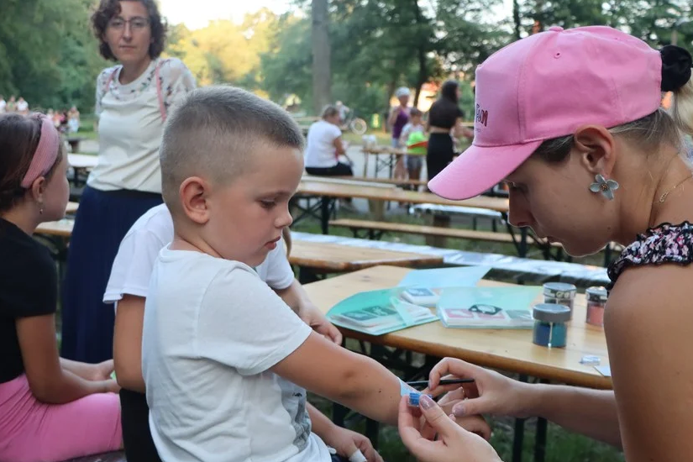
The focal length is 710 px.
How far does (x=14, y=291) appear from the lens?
192 cm

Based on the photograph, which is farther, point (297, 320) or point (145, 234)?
point (145, 234)

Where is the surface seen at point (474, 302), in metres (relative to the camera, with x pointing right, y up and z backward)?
(0.45, -0.25, -2.49)

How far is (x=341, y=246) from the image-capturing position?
4507 millimetres

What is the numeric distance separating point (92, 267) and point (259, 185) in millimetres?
2105

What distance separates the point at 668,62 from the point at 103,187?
2.66 m

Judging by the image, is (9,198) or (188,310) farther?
(9,198)

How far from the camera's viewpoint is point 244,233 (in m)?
1.45

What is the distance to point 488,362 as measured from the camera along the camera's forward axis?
81.0 inches

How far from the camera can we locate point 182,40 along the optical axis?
58.6 m

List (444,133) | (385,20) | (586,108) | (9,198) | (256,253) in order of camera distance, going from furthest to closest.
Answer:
(385,20) → (444,133) → (9,198) → (256,253) → (586,108)

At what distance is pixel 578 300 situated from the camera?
8.92 feet

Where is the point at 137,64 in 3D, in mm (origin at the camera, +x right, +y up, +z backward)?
(-984, 784, -3347)

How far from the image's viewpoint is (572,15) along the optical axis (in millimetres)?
23277

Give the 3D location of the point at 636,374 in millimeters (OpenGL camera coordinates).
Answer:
(422, -209, -1044)

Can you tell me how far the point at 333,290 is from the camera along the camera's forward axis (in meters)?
2.81

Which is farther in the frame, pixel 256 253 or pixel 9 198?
pixel 9 198

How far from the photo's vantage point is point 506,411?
1.64 metres

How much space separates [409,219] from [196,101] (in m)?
8.31

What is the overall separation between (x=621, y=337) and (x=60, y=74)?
132ft

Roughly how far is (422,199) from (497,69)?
5.58 metres

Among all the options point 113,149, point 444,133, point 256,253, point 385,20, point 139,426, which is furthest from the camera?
point 385,20

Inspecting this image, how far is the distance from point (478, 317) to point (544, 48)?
128 centimetres
